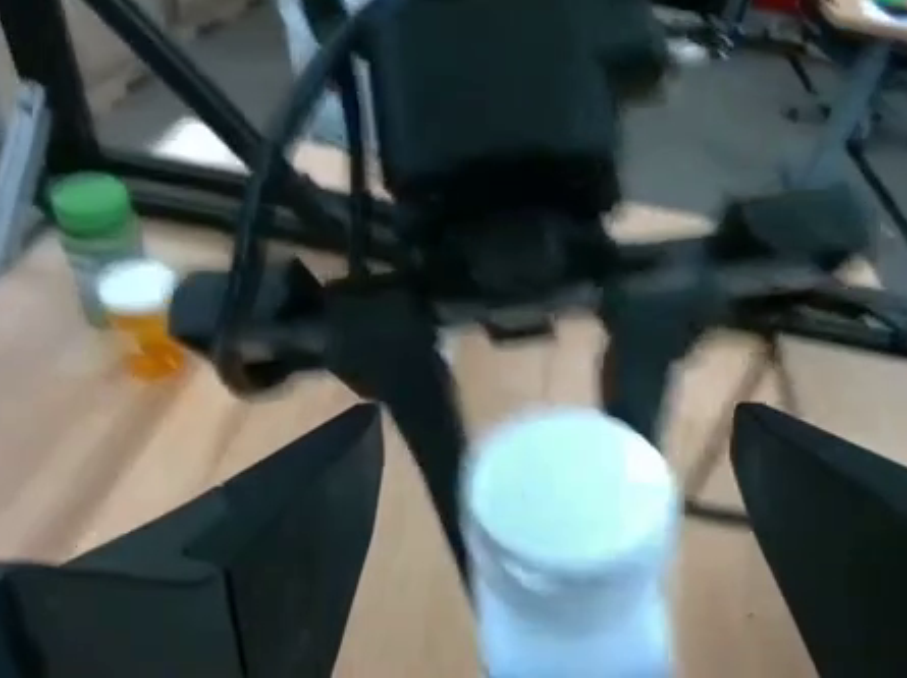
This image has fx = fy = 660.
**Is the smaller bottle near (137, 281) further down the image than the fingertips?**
no

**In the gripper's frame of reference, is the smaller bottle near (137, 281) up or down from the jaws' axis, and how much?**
0.069 m down

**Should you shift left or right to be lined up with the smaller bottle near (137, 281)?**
left

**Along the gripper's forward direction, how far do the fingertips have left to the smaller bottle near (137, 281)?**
~0.292 m

